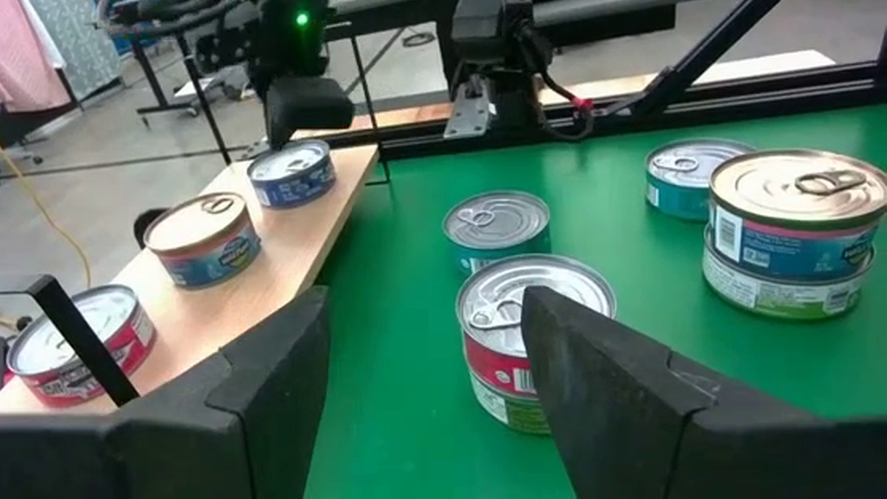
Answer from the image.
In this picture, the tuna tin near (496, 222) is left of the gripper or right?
Right

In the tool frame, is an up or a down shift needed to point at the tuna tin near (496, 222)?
Down

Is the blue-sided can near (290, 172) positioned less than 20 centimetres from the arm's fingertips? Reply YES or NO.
NO

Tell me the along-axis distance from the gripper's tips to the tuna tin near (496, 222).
29.7 centimetres

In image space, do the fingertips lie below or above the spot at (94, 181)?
Below

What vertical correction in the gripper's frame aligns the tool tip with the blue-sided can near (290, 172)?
Down: 7.2 centimetres

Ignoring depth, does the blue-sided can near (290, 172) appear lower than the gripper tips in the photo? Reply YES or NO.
NO

